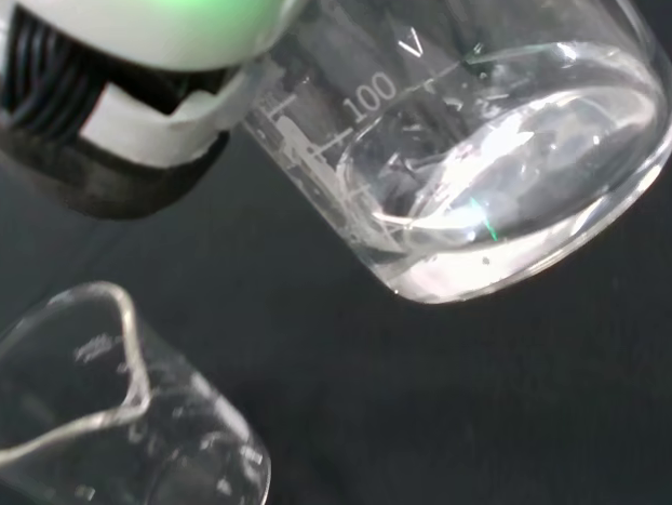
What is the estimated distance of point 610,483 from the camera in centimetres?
21.8

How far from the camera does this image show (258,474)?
0.275 meters

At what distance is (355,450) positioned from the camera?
266 millimetres

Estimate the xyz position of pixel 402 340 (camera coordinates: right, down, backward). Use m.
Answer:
(0.030, 0.039, -0.293)

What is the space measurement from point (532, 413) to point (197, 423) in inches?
5.81

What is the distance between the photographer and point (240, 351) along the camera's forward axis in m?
0.331

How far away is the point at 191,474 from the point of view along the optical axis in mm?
287

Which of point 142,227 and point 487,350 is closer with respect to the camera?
point 487,350

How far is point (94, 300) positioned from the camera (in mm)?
399

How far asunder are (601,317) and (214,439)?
0.171 meters

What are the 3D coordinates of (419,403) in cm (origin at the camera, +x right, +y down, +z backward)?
(3.4, 6.1, -26.8)

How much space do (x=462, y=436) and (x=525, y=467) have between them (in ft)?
0.086

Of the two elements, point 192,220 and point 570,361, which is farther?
point 192,220

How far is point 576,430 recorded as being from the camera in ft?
0.770

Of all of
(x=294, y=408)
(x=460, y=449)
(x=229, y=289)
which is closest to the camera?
(x=460, y=449)

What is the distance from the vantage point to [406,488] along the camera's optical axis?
0.810ft

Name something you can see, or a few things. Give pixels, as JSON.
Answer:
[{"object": "standing beaker", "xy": [108, 424]}, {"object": "held beaker", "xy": [496, 153]}]

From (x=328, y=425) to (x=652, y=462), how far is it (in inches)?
4.84
